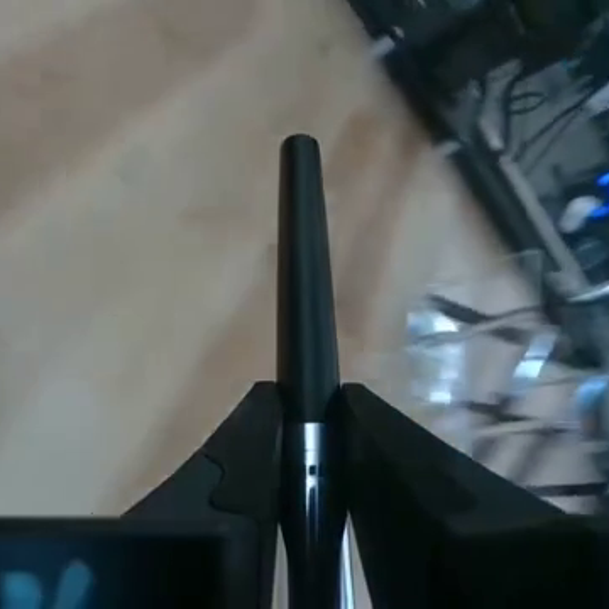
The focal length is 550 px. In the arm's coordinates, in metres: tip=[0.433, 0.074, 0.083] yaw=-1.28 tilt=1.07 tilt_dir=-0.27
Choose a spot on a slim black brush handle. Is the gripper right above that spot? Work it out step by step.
Slim black brush handle: pixel (300, 290)
Going straight down, the gripper lands at: (72, 465)
Offset right in the picture ≈ -0.010 m, ignoring height (the point only appears right of the landing spot because of the viewpoint)
Offset up in the picture ≈ 0.018 m
Picture right, in the arm's axes = (cos(yaw), sin(yaw)) = (cos(-1.28), sin(-1.28)) = (0.287, -0.958)
Picture up, in the arm's axes = (-sin(yaw), cos(yaw)) = (0.958, 0.287)
Move = offset right · picture right + offset up · picture up = -0.010 · (0.287, -0.958) + 0.018 · (0.958, 0.287) = (0.014, 0.015) m
Goal = tip + move = (0.433, 0.074) + (0.014, 0.015) = (0.447, 0.089) m
Distance to move = √(0.014² + 0.015²) = 0.021 m
Lined up (within 0.02 m)? 0.021 ≥ 0.02, so no
